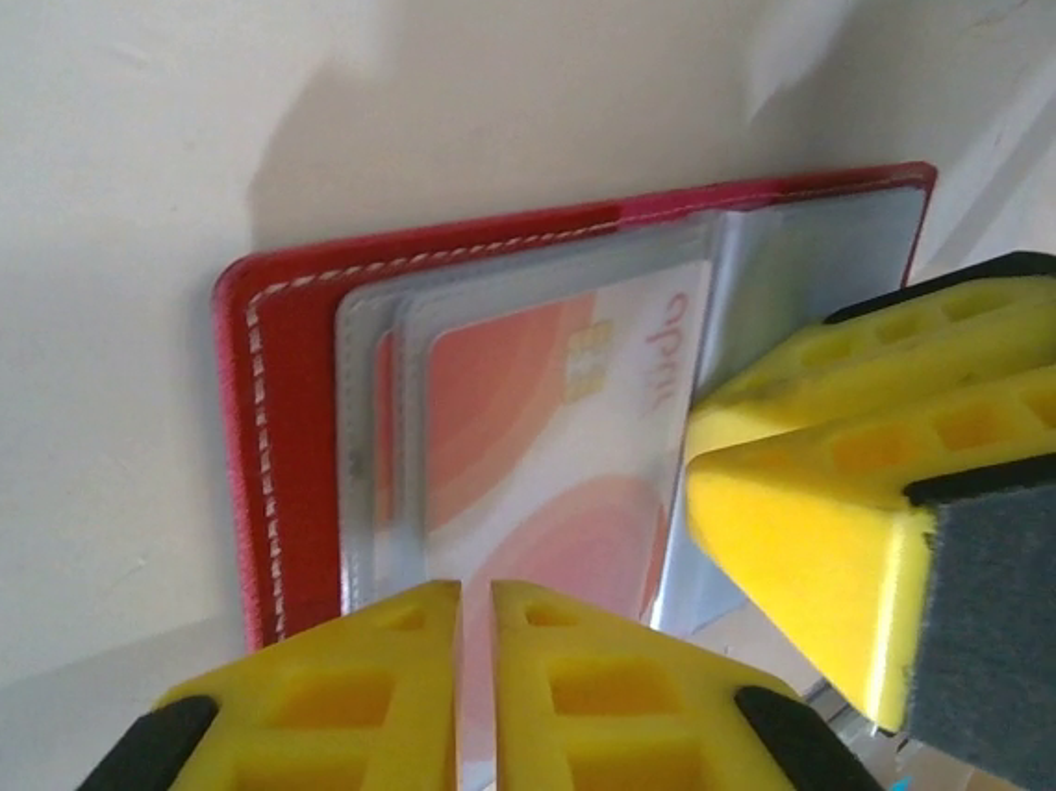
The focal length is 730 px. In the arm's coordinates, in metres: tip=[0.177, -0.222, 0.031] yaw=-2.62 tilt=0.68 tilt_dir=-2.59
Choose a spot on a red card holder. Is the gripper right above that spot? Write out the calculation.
Red card holder: at (275, 301)
Going straight down, the gripper lands at: (434, 578)
Gap right in the image ≈ -0.015 m
Gap up in the image ≈ 0.043 m
Image right, in the arm's axes = (cos(yaw), sin(yaw)) = (cos(-2.62), sin(-2.62)) = (-0.867, -0.498)
Image up, in the arm's axes = (-sin(yaw), cos(yaw)) = (0.498, -0.867)
Move = gap right · image right + gap up · image up = -0.015 · (-0.867, -0.498) + 0.043 · (0.498, -0.867) = (0.034, -0.030) m
Target = tip + move = (0.177, -0.222) + (0.034, -0.030) = (0.211, -0.252) m
Length of the move = √(0.034² + (-0.030)²) = 0.045 m
Lined up (within 0.02 m)? 0.045 ≥ 0.02, so no
